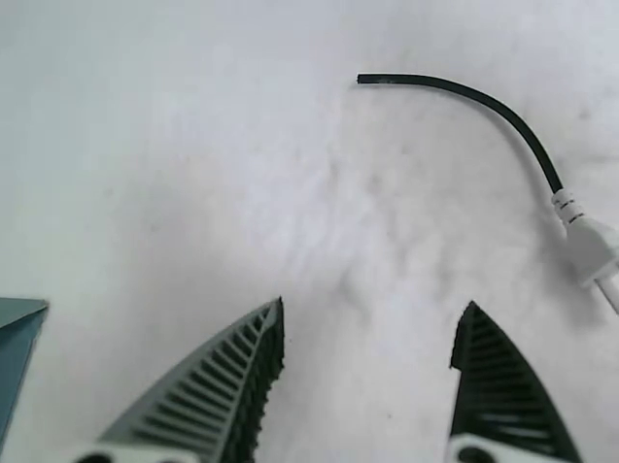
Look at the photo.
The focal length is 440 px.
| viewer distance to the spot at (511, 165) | 17.9cm |
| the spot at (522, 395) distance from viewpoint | 9.1cm |
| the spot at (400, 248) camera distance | 17.4cm |
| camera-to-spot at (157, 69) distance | 22.2cm |
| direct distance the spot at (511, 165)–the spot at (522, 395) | 11.2cm |
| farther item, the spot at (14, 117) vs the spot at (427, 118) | The spot at (14, 117) |
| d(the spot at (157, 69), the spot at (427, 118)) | 13.5cm |
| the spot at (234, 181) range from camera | 19.5cm |
